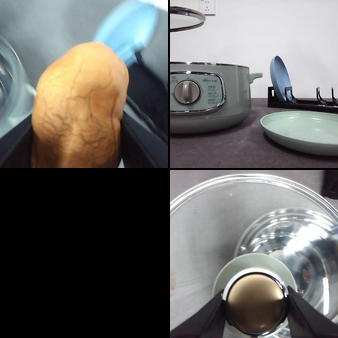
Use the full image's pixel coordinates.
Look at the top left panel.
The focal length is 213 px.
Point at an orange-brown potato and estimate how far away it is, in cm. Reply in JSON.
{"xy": [80, 113], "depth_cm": 9.7}
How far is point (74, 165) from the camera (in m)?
0.09
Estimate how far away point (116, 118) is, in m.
0.10
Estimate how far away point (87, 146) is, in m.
0.09
